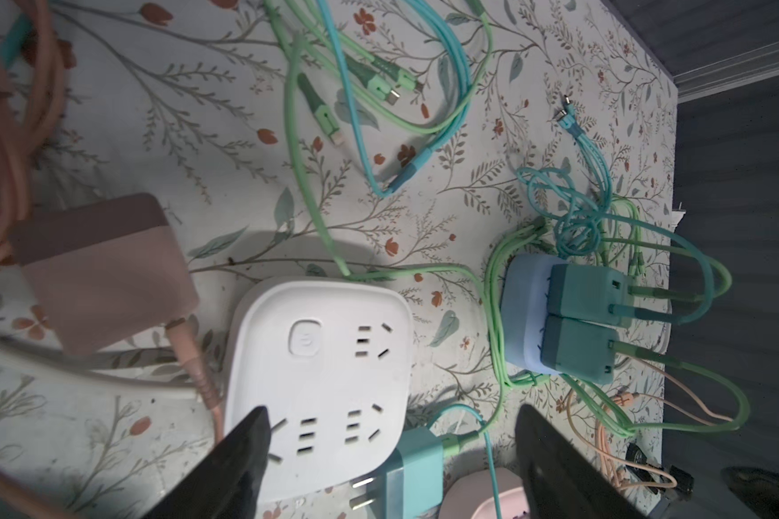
If the teal charger plug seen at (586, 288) swapped spots with whatever lies at the centre of the frame, would the teal charger plug head left or right? -> left
A stop to keep the connector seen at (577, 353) from being dragged toward the gripper should go on which side of the connector, left or right, in the camera's view? -> left
If only the left half of the picture were kept, would the connector be cropped out? -> yes
